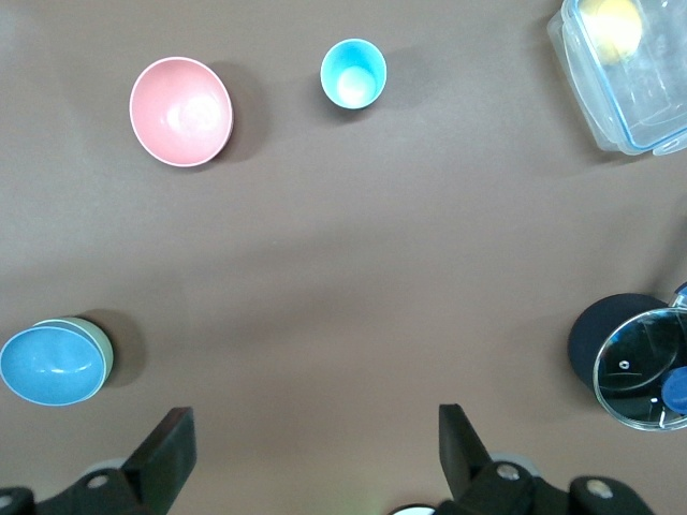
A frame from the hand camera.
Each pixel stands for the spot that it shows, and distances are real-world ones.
What's the length of the vector from point (160, 269) to point (417, 456)?
50.2 cm
How much distance separates the camera from point (488, 442)?
65.6 cm
For this image, is point (572, 472) less than 30 cm away from the camera? Return a boolean.
False
Find the depth of point (144, 271).
63.2 cm
Distance of point (322, 143) from the lens?
57.2 cm
Depth of point (417, 456) from the viewer?
67.0 cm
